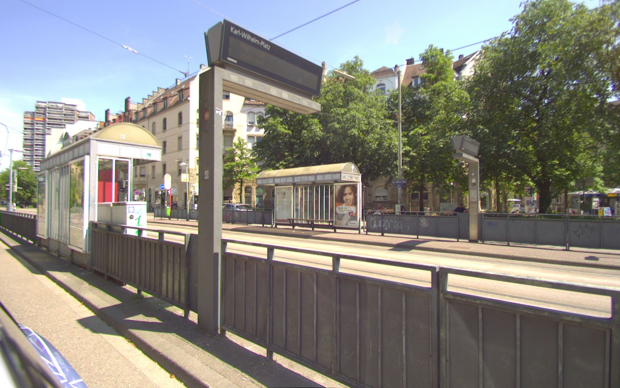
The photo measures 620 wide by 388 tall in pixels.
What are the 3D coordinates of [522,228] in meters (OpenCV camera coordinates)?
(6.49, 1.03, 9.60)

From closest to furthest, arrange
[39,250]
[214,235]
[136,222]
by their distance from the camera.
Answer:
[136,222], [39,250], [214,235]

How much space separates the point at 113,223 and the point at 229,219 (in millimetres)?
14427

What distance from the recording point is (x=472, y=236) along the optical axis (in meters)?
10.6

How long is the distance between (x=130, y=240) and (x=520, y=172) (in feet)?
68.4

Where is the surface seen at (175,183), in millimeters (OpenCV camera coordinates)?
(-18687, -1355, 46403)

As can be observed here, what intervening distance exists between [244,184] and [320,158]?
69.5 ft

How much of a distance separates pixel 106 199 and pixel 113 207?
1.41 meters

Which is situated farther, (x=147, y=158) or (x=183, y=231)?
(x=183, y=231)

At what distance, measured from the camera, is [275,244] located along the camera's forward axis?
37.7ft

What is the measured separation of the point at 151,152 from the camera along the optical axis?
7.14 m

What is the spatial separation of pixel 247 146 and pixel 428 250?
39131 mm

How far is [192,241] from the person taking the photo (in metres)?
12.4

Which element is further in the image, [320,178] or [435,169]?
[435,169]

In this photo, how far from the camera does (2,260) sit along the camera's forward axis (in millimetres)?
8232

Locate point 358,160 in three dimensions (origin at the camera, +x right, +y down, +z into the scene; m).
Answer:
(4.26, -2.55, 25.85)

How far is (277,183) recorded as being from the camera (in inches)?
586

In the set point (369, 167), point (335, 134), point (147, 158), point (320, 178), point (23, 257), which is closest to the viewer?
point (147, 158)

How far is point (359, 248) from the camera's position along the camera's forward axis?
10.4 metres

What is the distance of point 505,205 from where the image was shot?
137 ft

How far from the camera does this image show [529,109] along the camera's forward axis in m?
16.8

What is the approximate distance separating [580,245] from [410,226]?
4796mm

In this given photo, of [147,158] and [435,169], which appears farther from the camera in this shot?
[435,169]
